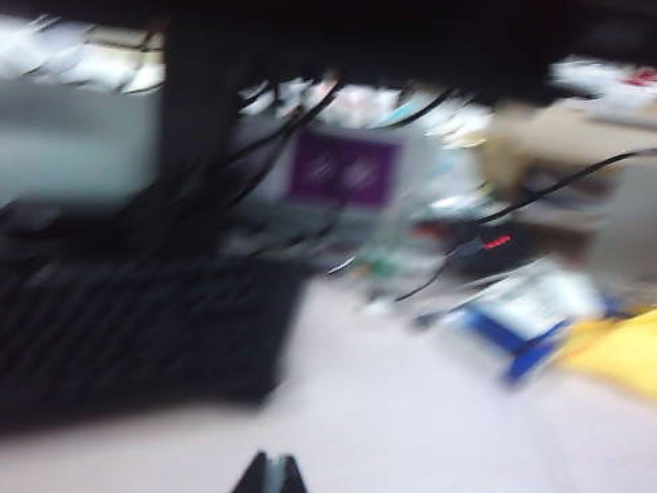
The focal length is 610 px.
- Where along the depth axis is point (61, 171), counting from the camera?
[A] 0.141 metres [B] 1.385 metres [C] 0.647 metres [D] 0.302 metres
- C
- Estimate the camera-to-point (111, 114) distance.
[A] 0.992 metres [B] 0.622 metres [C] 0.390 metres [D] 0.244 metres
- B
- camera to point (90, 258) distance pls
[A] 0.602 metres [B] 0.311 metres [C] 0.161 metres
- A
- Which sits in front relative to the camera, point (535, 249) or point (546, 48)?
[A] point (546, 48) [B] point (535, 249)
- A
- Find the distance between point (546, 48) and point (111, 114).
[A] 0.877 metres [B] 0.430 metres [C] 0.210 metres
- B
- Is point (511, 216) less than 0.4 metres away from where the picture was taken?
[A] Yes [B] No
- B
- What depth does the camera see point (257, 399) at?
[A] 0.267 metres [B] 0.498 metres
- B
